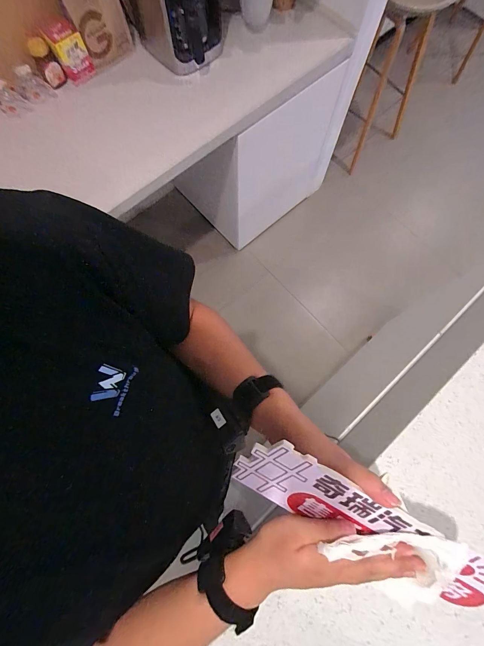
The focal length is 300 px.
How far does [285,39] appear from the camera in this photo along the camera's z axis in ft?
3.440

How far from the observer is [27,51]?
2.829ft

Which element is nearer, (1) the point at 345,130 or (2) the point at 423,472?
(2) the point at 423,472

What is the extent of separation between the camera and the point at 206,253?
5.880 feet

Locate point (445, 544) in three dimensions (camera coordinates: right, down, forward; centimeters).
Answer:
(18.6, 20.2, 27.6)

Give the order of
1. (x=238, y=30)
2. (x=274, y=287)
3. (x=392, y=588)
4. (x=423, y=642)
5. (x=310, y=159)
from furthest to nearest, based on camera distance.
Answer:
(x=274, y=287), (x=310, y=159), (x=238, y=30), (x=423, y=642), (x=392, y=588)

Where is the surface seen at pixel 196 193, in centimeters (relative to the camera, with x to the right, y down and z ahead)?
(-22.4, -63.5, 147.9)

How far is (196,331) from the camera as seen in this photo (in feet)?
1.315

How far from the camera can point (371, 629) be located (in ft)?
1.294

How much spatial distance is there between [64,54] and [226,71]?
49.5cm

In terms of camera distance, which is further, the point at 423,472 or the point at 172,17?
the point at 172,17

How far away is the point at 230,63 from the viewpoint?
40.31 inches

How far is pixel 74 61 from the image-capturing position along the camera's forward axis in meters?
0.908

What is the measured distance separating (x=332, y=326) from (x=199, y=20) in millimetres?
1370

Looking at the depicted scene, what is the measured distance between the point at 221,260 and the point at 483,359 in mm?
1470

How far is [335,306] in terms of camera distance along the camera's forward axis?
5.702 feet

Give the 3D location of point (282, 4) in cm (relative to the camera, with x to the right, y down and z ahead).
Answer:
(14.1, -110.1, 104.6)

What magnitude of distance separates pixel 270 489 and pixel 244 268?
1.545 meters

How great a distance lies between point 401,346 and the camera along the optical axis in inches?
59.62

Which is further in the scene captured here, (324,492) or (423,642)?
(423,642)

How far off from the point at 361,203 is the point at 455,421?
1.901m

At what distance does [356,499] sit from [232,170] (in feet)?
3.983

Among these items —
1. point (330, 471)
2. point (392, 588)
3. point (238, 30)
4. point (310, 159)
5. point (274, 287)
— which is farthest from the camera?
point (274, 287)
